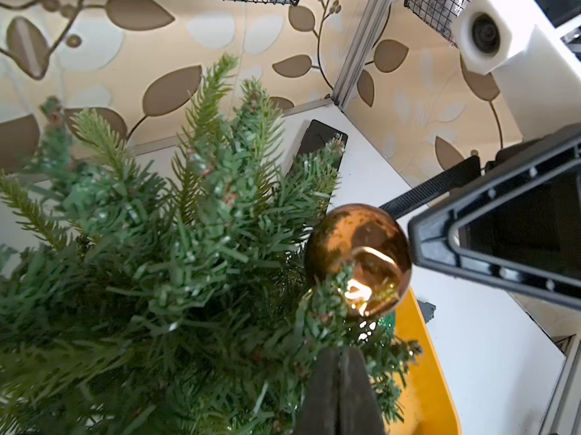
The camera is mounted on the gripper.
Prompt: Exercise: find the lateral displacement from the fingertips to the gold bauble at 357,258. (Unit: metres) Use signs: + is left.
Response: -0.006

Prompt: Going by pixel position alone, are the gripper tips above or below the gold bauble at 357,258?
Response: below

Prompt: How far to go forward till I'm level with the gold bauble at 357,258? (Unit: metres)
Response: 0.032

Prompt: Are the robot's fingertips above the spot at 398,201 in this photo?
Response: no

